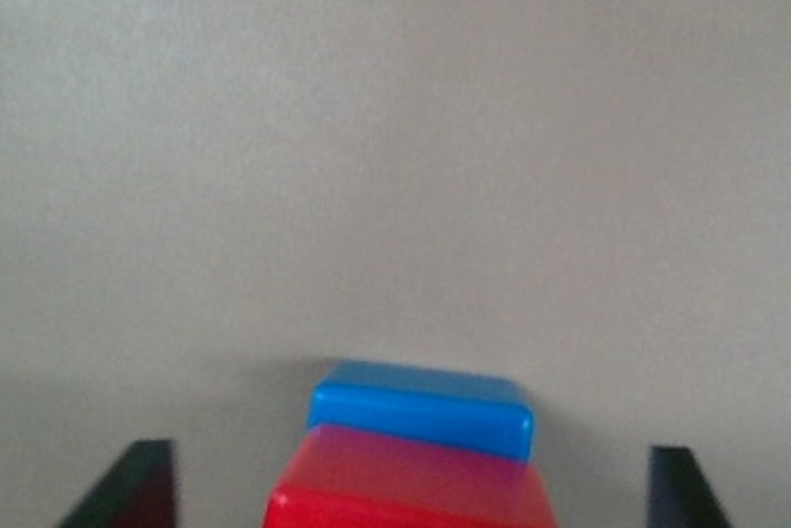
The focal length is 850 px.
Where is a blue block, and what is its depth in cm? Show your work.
Position in the image: (459, 410)
Edge pixels: (317, 388), (533, 422)
Apparent size = sqrt((533 - 317)^2 + (422 - 388)^2) = 219 px
Physical size ≈ 4.9 cm
Depth = focal length * physical size / apparent size = 850 * 4.9 / 219 = 19.0 cm
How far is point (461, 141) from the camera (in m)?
0.239
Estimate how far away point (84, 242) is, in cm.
23.1
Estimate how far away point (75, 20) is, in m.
0.237
